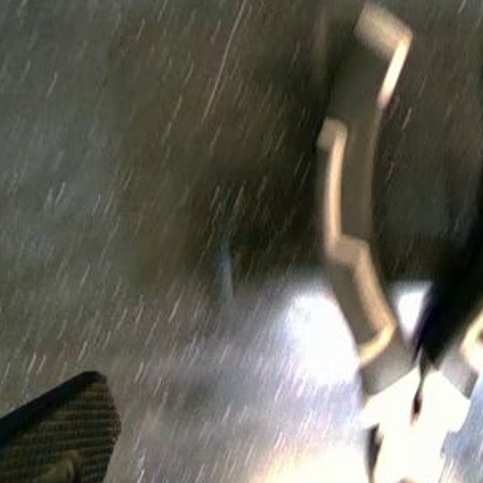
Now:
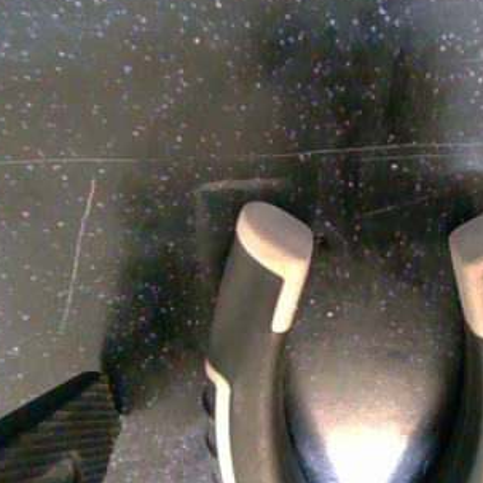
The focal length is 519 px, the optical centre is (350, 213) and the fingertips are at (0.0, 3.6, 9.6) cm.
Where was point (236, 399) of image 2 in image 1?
[352, 140]
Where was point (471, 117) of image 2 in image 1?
out of view
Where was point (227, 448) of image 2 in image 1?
[339, 184]
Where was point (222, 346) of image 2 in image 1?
[342, 101]
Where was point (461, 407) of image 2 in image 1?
out of view
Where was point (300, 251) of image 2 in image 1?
[403, 39]
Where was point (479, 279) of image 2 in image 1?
out of view
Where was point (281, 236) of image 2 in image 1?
[392, 24]
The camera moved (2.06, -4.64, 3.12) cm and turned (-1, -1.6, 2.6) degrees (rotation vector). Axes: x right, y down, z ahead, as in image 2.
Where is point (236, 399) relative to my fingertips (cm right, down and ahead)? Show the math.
Match in image 1: (352, 140)
Lens distortion: small
With the camera's turn undone = (352, 140) rotated by (1, 1.6, -2.6) degrees = (363, 130)
Shift in y = 130 − 399 = -269 px
Pixels from centre = 130 − 213 = -83 px
Depth = (focal length × move down − pixels from centre × move ahead) ÷ shift = (519 × (-4.64) − (-83) × 3.12) ÷ (-269) = (-2408.16 − (-258.96)) ÷ (-269) = -2149.2 ÷ (-269) = 8.0 cm
Right of the camera = (x − centre x) × depth ÷ focal length = (236 − 350) × 8.0 ÷ 519 = -1.8 cm
Down from the camera = (y − centre y) × depth ÷ focal length = (399 − 213) × 8.0 ÷ 519 = 2.9 cm
Offset = (right, down, depth) − fingertips = (-1.8, 2.9, 8.0) − (0.0, 3.6, 9.6) = (-1.8, -0.7, -1.6) cm
If I closed now, would that point be between the fingertips? maybe
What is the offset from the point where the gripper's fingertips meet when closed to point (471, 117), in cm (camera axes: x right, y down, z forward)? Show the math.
Match in image 1: out of view, so can't triangulate
Depth ≈ 8.5 cm
Right of the camera = (x − centre x) × depth ÷ focal length = (471 − 350) × 8.5 ÷ 519 = 2.0 cm
Down from the camera = (y − centre y) × depth ÷ focal length = (117 − 213) × 8.5 ÷ 519 = -1.6 cm
Offset = (right, down, depth) − fingertips = (2.0, -1.6, 8.5) − (0.0, 3.6, 9.6) = (2.0, -5.2, -1.1) cm
If I closed now, would that point be between the fingertips? no
